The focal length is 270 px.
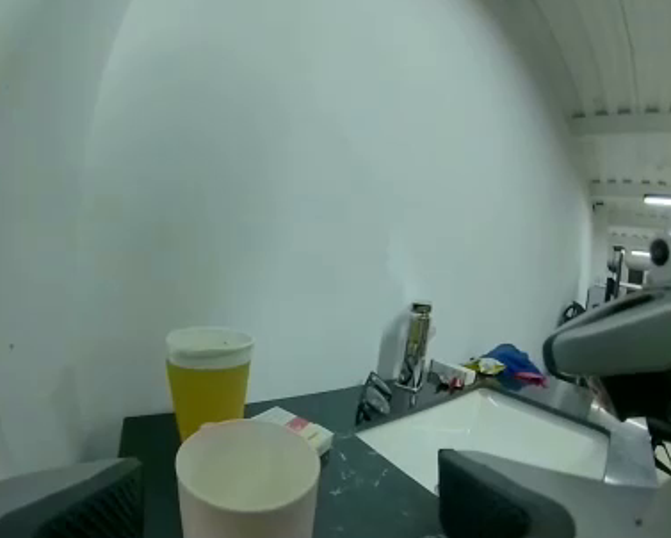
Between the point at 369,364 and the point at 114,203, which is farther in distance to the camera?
the point at 369,364

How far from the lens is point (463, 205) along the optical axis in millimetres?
721

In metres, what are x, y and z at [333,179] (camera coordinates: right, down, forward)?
(-0.001, -0.154, 0.466)

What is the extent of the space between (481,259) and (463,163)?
0.278 m

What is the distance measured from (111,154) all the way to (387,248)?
47.5cm

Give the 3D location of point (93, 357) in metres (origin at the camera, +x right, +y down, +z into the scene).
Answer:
(-0.297, 0.094, 0.240)

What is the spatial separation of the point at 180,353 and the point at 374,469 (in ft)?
0.777

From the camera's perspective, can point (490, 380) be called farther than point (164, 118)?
Yes

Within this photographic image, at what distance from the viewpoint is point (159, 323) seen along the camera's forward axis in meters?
0.296

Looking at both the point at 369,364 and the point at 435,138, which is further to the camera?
the point at 435,138

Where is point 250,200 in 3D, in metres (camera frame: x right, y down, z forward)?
(-0.119, -0.101, 0.377)

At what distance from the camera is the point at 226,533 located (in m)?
0.082

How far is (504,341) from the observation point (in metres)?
0.948

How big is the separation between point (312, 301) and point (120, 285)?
284 mm

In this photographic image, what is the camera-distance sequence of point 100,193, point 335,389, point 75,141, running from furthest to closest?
1. point 335,389
2. point 100,193
3. point 75,141

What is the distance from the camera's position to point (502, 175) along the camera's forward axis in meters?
0.901

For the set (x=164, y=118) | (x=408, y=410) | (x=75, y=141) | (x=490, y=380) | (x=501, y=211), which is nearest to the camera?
(x=75, y=141)

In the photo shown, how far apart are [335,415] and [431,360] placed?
36.2cm

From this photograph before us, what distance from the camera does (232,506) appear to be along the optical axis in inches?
3.29

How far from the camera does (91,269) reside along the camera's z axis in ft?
0.817

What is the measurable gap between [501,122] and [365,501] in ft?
3.983

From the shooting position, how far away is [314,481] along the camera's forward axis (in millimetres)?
108

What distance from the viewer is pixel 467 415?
1.622 feet
